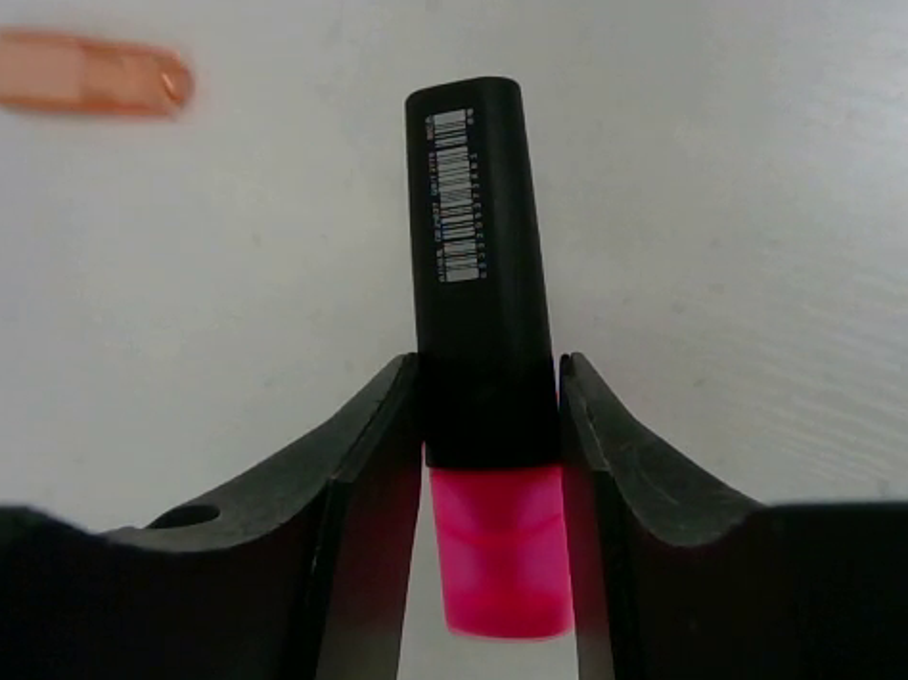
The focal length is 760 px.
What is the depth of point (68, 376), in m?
0.27
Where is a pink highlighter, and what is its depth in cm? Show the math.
Position in the image: (476, 259)
Opposite edges: (458, 82), (510, 639)
Size in the image = √((510 - 458)² + (639 - 82)²) = 559 px
Actual size ≈ 10.4 cm
Depth = focal length · actual size / size in the image = 760 · 10.4 / 559 = 14.1 cm
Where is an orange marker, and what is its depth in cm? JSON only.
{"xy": [33, 68], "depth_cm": 25.4}
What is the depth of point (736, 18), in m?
0.19
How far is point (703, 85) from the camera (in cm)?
19.3
